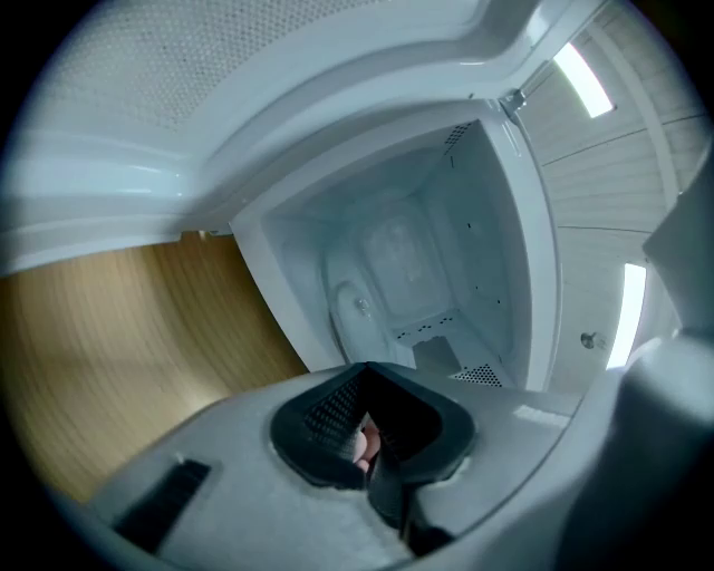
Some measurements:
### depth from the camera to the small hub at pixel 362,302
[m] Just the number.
0.292

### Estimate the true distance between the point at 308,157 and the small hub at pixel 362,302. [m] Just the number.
0.239

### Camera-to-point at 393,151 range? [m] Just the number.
0.098

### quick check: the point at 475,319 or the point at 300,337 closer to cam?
point at 300,337

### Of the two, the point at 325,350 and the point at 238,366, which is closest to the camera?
point at 238,366

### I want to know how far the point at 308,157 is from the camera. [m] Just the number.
0.080

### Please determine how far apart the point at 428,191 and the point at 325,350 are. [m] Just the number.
0.278

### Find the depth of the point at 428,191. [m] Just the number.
0.247

